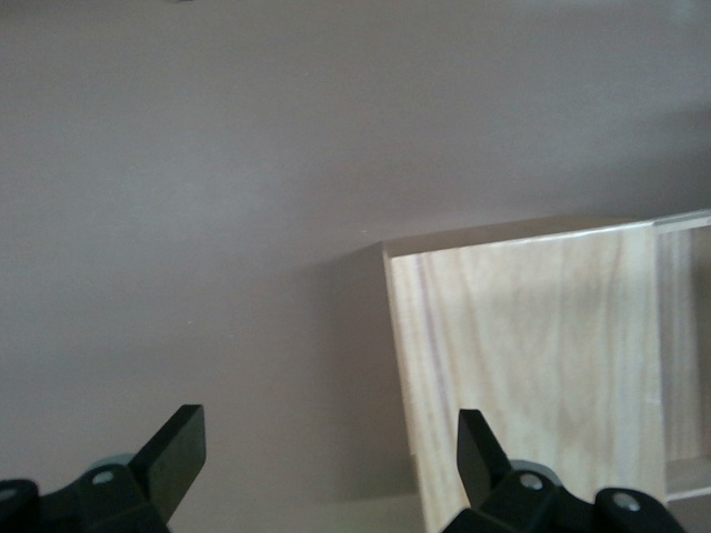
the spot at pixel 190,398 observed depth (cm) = 67
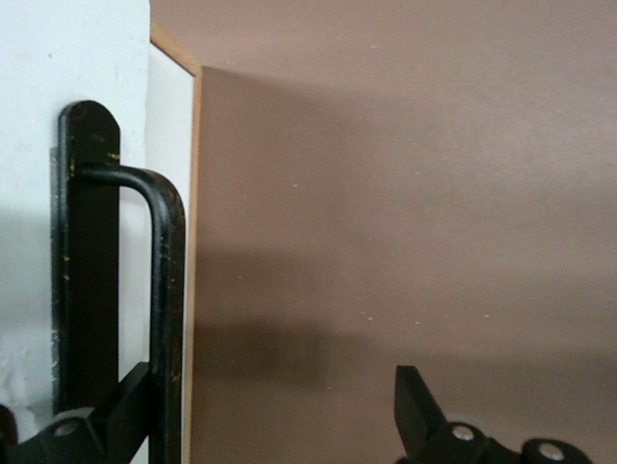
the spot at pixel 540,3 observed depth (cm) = 26
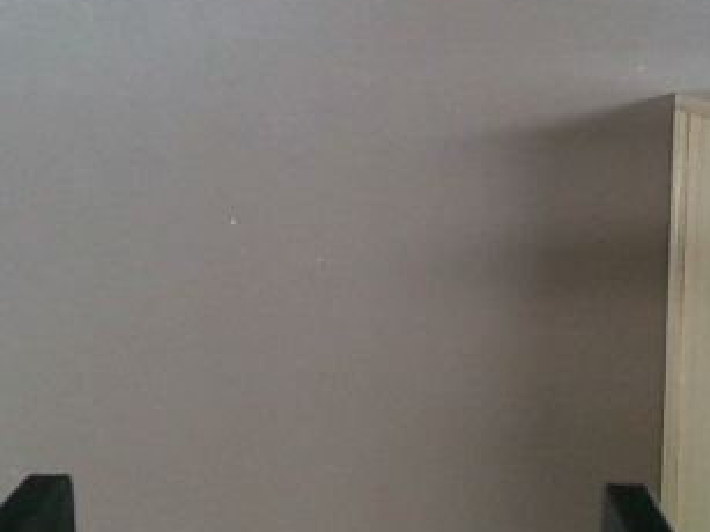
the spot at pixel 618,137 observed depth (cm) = 61
